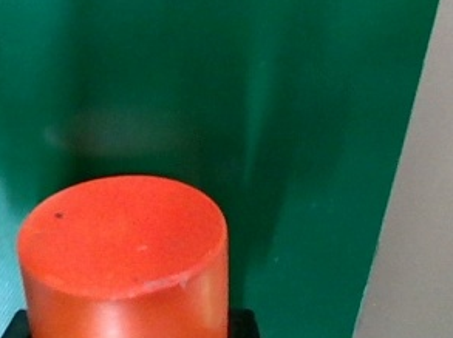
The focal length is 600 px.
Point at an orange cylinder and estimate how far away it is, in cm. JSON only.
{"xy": [122, 255], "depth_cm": 12.1}
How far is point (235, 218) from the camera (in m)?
0.159
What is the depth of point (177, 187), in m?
0.141
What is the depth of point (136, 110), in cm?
14.6
